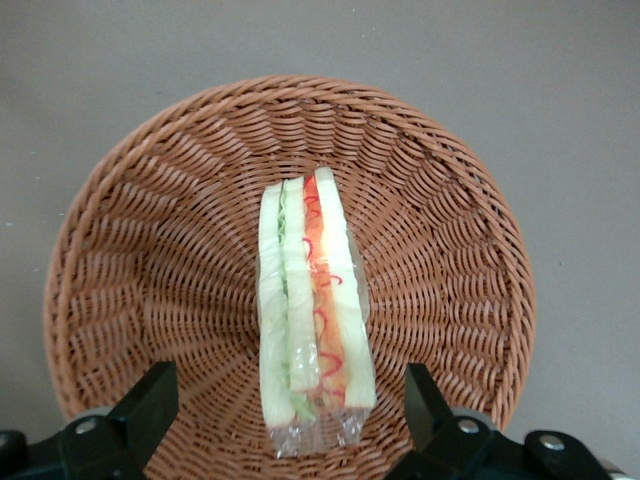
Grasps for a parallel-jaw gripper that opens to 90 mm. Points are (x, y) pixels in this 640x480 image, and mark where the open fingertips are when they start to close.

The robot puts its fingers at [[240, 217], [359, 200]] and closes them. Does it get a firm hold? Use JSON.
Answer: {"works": false, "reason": "off_balance"}

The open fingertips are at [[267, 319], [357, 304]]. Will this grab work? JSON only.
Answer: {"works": false, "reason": "too_narrow"}

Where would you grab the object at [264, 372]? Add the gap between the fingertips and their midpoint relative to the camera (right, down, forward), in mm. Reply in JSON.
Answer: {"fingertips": [[244, 329], [380, 301]], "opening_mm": 70, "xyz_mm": [-5, 36, 196]}

